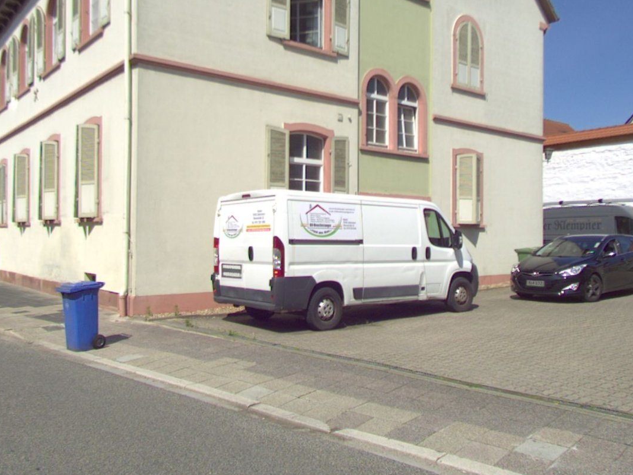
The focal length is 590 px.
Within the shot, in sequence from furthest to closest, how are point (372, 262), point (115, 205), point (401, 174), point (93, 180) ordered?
point (401, 174)
point (93, 180)
point (115, 205)
point (372, 262)

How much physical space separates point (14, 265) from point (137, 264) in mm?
8983

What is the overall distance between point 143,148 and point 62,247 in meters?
4.59

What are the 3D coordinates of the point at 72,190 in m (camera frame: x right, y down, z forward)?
(-5.49, -1.04, 13.15)

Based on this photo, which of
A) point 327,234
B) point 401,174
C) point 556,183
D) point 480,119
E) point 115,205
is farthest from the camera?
point 556,183

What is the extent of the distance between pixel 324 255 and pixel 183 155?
3551mm

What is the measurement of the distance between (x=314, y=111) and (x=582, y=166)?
1683 centimetres

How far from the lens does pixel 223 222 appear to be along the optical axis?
399 inches

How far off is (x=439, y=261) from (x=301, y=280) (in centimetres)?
327

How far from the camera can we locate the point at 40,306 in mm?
12608

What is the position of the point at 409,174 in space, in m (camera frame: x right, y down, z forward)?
(2.35, -1.56, 15.07)

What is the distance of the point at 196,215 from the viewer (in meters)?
11.2

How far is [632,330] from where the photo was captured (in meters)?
9.31

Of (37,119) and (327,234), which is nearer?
(327,234)

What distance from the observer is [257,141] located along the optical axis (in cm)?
1206

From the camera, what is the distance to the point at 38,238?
15.3 metres

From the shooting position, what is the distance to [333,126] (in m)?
13.4

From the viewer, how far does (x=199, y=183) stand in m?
11.2

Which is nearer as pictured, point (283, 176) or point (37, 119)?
point (283, 176)

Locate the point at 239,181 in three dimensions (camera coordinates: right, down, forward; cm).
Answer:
(-153, -109, 1179)

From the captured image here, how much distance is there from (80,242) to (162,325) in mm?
3865

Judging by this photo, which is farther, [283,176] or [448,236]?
[283,176]

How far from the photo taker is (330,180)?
13285 mm
